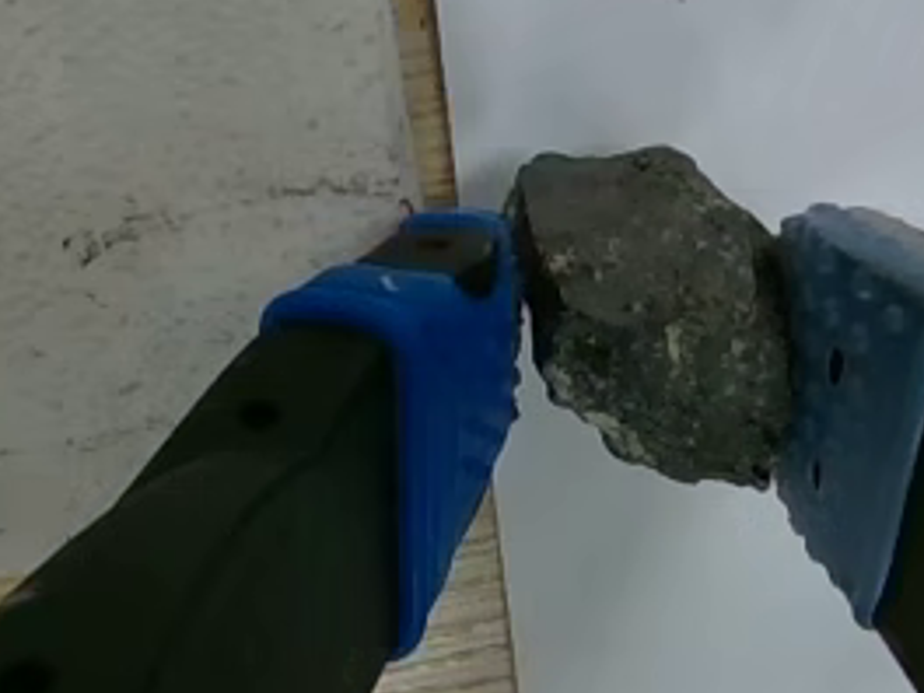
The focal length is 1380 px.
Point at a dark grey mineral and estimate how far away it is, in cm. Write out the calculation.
Position in the image: (656, 288)
Opposite edges: (631, 153), (675, 476)
Size in the image = √((675 − 631)² + (476 − 153)²) = 326 px
Physical size ≈ 3.0 cm
Distance from the camera = focal length × physical size ÷ size in the image = 1380 × 3.0 ÷ 326 = 12.7 cm
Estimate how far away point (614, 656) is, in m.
0.154
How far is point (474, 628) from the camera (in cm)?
14.8
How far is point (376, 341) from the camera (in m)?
0.106
